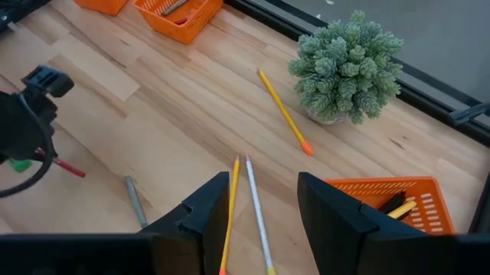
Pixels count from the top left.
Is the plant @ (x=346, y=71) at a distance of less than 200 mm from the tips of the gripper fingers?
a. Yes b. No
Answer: b
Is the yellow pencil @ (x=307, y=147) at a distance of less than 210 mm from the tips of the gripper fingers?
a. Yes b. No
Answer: b
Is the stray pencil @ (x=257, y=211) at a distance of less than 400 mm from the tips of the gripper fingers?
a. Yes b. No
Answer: a
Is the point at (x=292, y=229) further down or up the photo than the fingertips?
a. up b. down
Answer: b
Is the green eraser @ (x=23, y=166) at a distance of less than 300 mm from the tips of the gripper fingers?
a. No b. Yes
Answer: a
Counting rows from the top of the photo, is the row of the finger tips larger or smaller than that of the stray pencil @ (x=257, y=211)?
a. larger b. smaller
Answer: b
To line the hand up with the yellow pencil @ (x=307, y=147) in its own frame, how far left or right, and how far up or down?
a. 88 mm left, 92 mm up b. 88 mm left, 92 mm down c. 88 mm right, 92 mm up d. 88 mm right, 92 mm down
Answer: d
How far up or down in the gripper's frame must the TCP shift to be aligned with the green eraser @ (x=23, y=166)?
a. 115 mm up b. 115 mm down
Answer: b
